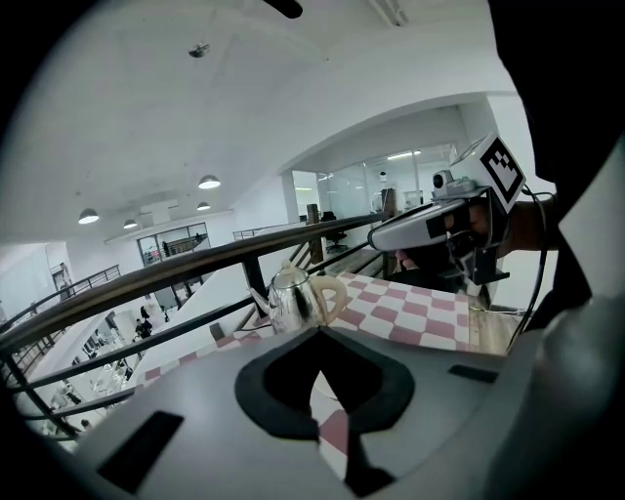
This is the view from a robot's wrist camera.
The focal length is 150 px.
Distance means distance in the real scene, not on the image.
[request] distance from pixel (430, 148) to pixel (204, 153)?
[reply] Roughly 5.23 meters.
[request] Which of these is closer to the viewer: pixel (285, 330) or pixel (430, 148)?
[reply] That's pixel (285, 330).
[request] In this image, which is closer: pixel (204, 153) or pixel (325, 137)?
[reply] Pretty sure it's pixel (325, 137).
[request] What's the distance to pixel (339, 203) from the camera position?
[reply] Roughly 4.20 meters from the viewpoint.
[request] Check which of pixel (451, 234) and pixel (354, 238) is farther from the camera.
[reply] That would be pixel (354, 238).
